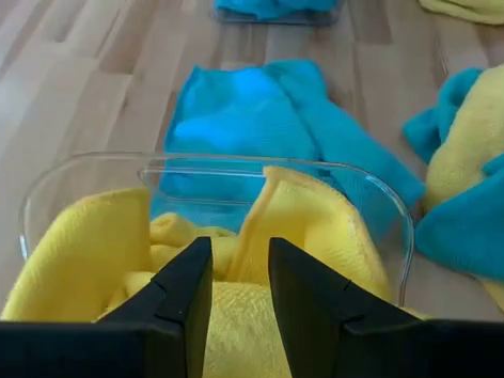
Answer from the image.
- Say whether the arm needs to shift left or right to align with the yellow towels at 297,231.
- right
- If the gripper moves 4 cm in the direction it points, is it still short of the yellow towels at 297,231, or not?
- yes
